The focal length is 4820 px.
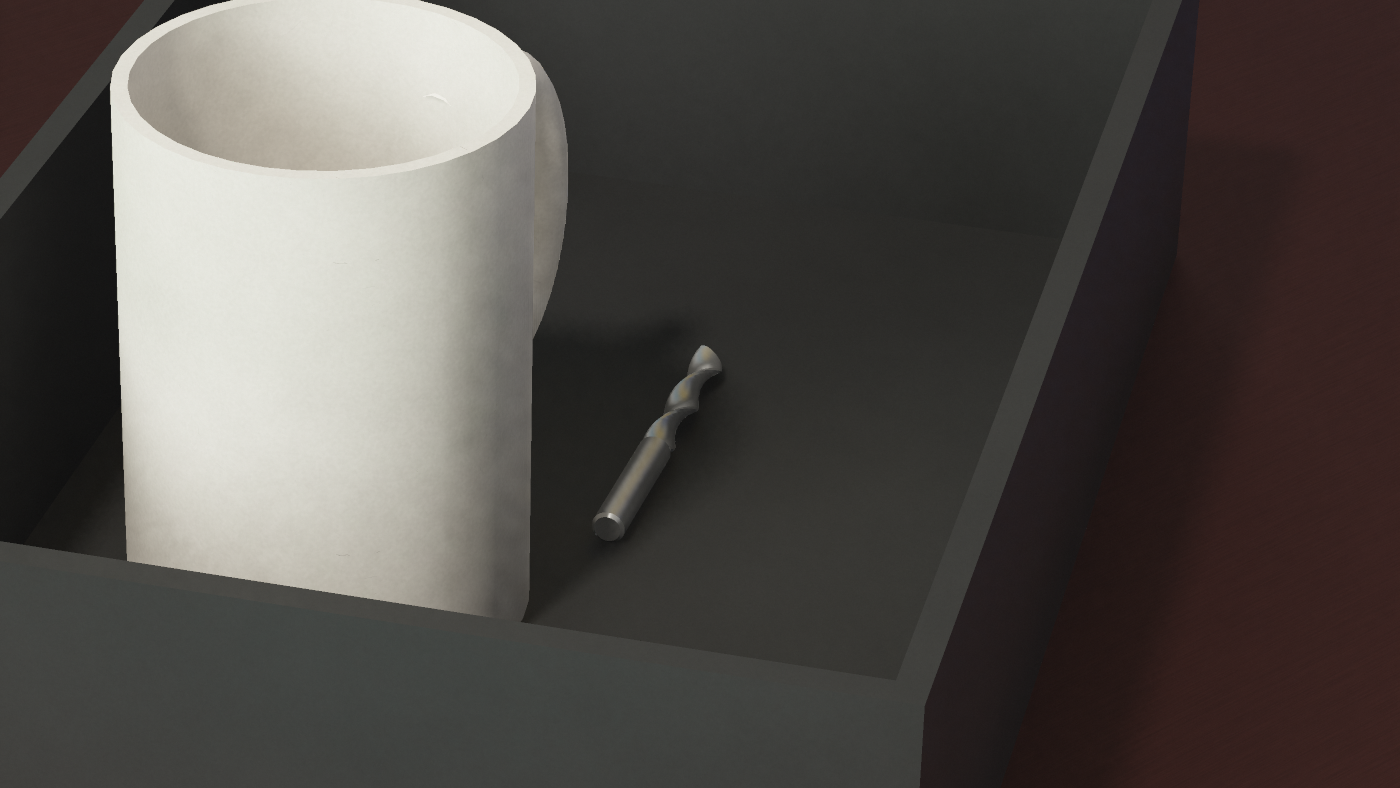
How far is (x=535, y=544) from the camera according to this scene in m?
0.925

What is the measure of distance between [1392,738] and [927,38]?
0.702ft

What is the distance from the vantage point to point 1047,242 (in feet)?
3.407

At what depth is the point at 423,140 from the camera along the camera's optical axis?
2.942ft

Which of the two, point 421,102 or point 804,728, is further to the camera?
point 421,102

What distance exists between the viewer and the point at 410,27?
0.886 m

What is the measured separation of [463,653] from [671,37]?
0.298m

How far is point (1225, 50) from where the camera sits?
1.131 meters

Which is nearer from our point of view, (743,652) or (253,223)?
(253,223)

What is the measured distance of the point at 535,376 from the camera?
98.2 centimetres

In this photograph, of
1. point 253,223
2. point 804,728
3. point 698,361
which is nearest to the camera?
point 804,728

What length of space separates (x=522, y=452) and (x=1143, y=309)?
166mm

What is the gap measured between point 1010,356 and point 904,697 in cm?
25.0

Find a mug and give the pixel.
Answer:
(334, 296)

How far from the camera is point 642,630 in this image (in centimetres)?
90.0

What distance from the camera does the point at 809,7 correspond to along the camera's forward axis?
1028mm

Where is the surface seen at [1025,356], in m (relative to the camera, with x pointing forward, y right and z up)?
(0.848, 0.057, 0.007)

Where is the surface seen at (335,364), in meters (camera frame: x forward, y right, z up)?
(0.842, -0.064, 0.005)
